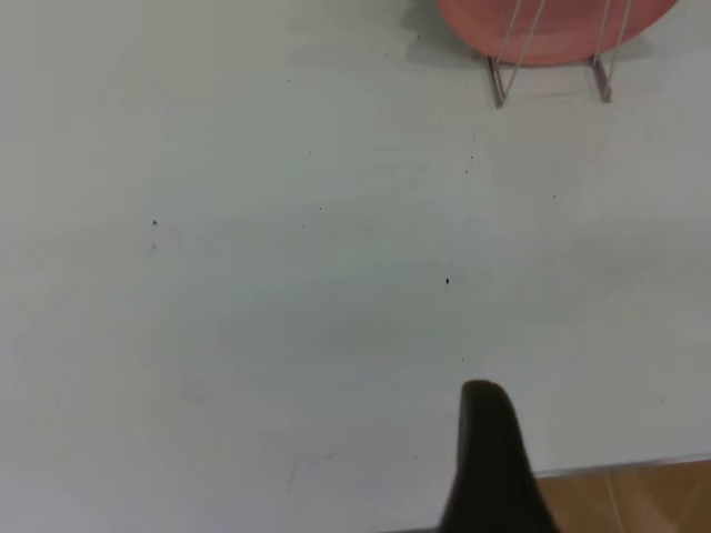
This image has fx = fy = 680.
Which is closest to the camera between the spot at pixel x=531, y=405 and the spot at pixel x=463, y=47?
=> The spot at pixel x=531, y=405
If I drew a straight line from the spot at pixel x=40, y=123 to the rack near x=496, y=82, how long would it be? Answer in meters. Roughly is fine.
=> 0.36 m
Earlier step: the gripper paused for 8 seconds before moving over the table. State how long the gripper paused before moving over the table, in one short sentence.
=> The gripper paused for 8 seconds.
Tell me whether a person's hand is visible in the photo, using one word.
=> No
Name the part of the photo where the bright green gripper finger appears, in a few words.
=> It's black, at the bottom.
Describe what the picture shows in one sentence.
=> A pale, speckled tabletop with a reddish-pink round object in a thin wire rack at the top, a dark blurry gripper finger at the bottom, and a brown surface past the table's edge.
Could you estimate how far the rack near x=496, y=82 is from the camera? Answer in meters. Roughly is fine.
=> 0.54 m
